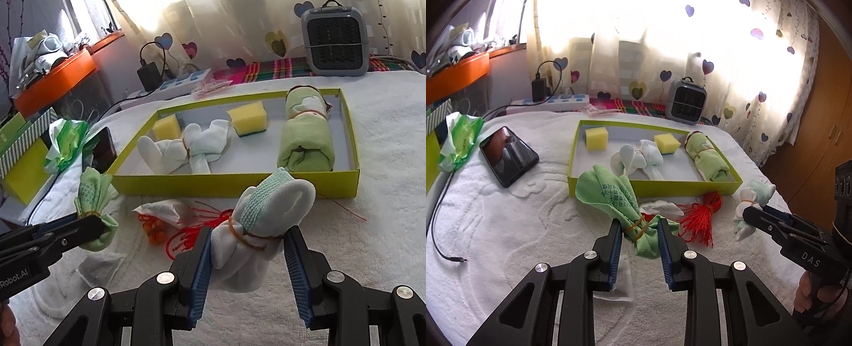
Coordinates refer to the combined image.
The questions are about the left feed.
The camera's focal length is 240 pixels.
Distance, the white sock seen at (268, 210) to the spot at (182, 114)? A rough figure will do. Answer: 287 mm
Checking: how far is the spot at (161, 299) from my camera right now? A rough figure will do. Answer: 68 mm
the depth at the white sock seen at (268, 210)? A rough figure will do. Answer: 97 mm
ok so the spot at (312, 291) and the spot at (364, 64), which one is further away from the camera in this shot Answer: the spot at (364, 64)
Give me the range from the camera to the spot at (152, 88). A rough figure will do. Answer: 562 mm
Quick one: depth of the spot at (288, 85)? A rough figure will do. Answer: 383 mm
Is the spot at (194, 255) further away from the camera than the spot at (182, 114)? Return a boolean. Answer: false
